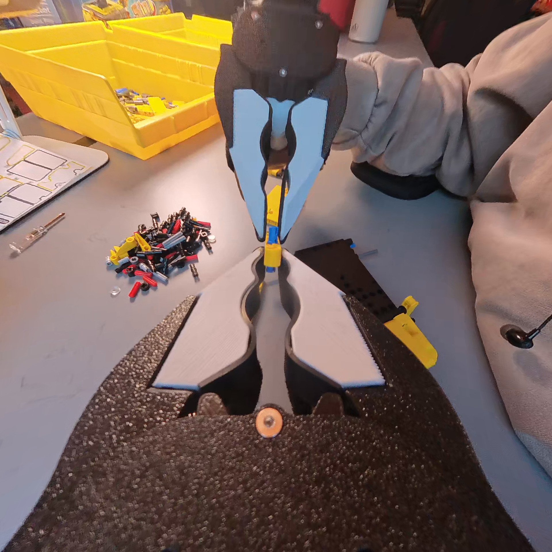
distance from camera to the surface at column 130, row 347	0.188 meters
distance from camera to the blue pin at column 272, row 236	0.133 meters
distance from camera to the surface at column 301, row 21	0.157 meters
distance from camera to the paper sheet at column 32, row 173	0.296 meters
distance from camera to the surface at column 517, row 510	0.143 meters
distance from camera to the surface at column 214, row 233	0.272 meters
